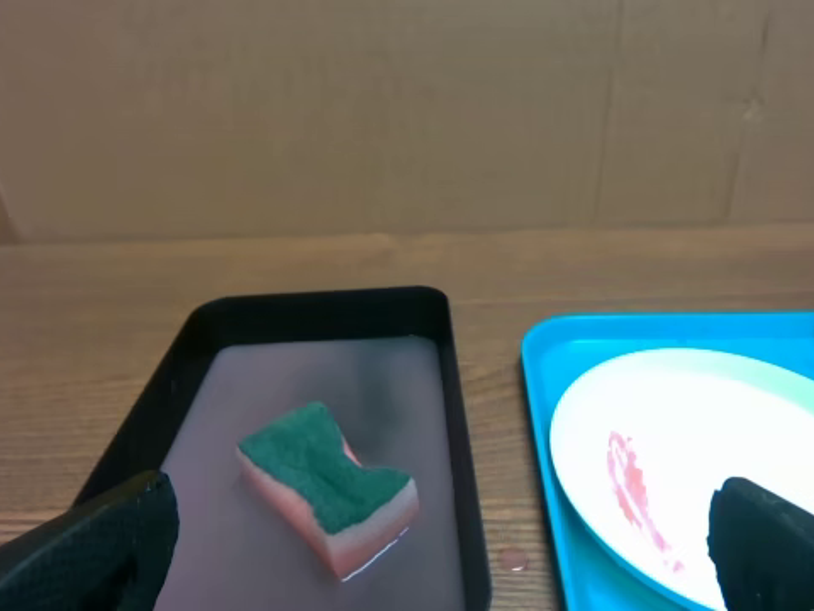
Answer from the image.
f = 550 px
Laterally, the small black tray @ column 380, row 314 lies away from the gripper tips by 4.8 centimeters left.
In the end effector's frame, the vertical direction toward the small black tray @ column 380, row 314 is down.
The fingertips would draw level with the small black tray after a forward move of 30.0 centimeters.
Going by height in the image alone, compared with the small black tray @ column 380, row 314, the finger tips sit lower.
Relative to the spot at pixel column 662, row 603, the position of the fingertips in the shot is higher.
